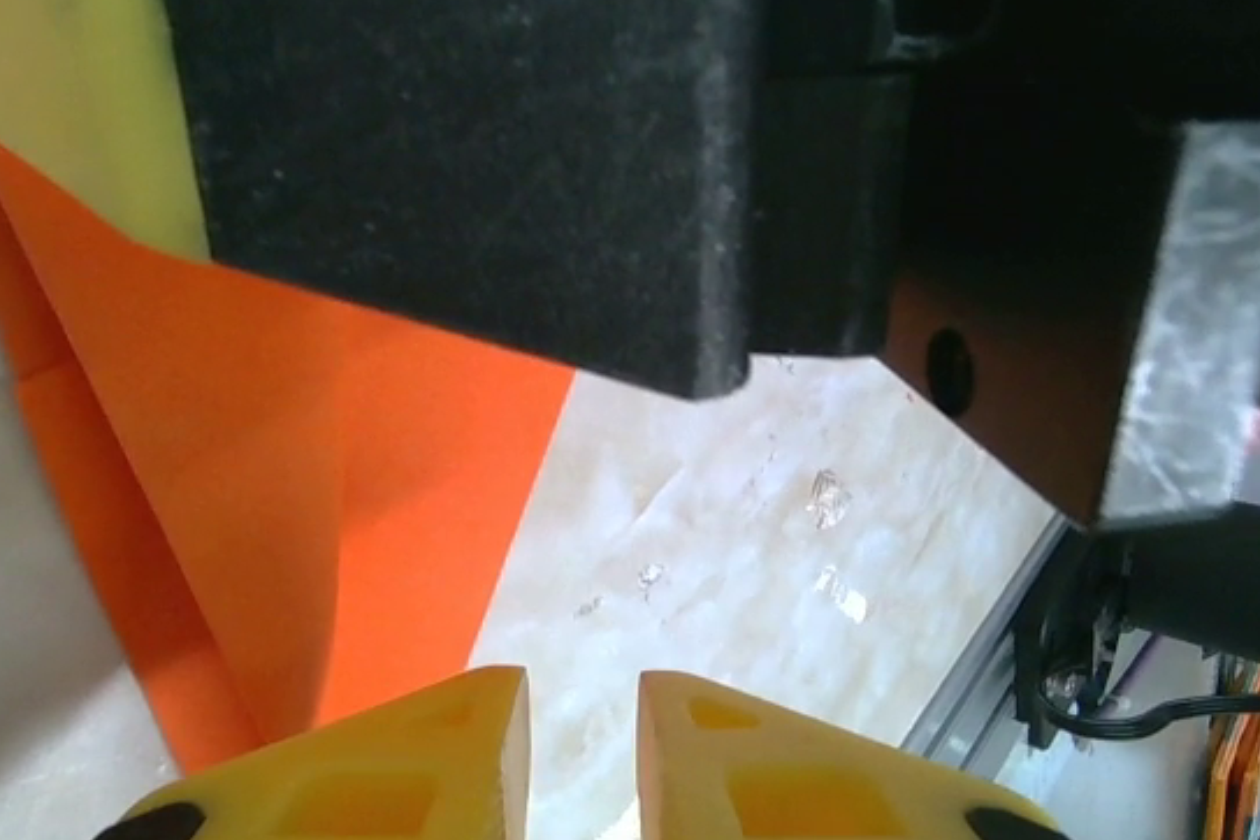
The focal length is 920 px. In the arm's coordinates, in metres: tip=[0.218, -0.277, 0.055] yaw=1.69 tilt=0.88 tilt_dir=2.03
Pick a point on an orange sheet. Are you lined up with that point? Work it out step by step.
Orange sheet: at (293, 474)
Going straight down, the gripper lands at: (350, 595)
Error right in the picture ≈ -0.008 m
Error up in the picture ≈ 0.019 m
Picture right, in the arm's axes = (cos(yaw), sin(yaw)) = (cos(1.69), sin(1.69)) = (-0.119, 0.993)
Picture up, in the arm's axes = (-sin(yaw), cos(yaw)) = (-0.993, -0.119)
Move = error right * picture right + error up * picture up = -0.008 * (-0.119, 0.993) + 0.019 * (-0.993, -0.119) = (-0.018, -0.010) m
Goal = tip + move = (0.218, -0.277) + (-0.018, -0.010) = (0.200, -0.287) m
Length of the move = sqrt((-0.018)^2 + (-0.010)^2) = 0.021 m
Lined up (within 0.02 m)? 0.021 >= 0.02, so no
